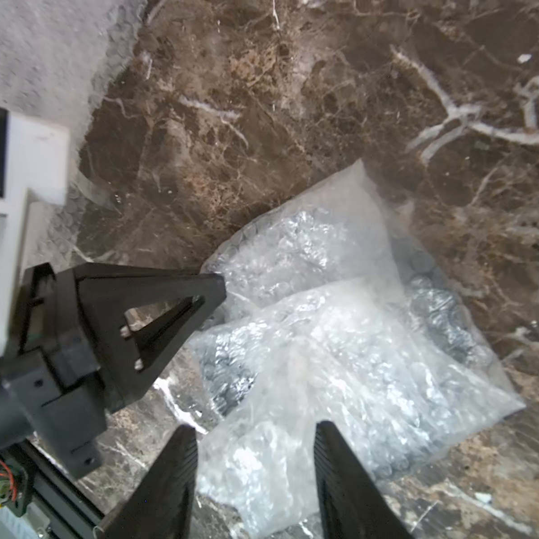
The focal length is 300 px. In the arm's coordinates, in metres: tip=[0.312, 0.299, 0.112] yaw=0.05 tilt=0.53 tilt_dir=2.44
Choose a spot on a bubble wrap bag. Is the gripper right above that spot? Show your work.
Bubble wrap bag: at (341, 335)
Going straight down, the gripper lands at: (311, 350)
Gap right in the picture ≈ 0.015 m
Gap up in the picture ≈ 0.009 m
Picture right, in the arm's axes = (cos(yaw), sin(yaw)) = (cos(0.05), sin(0.05)) = (0.999, 0.050)
Picture up, in the arm's axes = (-sin(yaw), cos(yaw)) = (-0.050, 0.999)
Move = gap right · picture right + gap up · picture up = 0.015 · (0.999, 0.050) + 0.009 · (-0.050, 0.999) = (0.015, 0.010) m
Target = tip + move = (0.312, 0.299) + (0.015, 0.010) = (0.327, 0.309) m
Length of the move = √(0.015² + 0.010²) = 0.018 m
Lined up (within 0.02 m)? 0.018 < 0.02, so yes
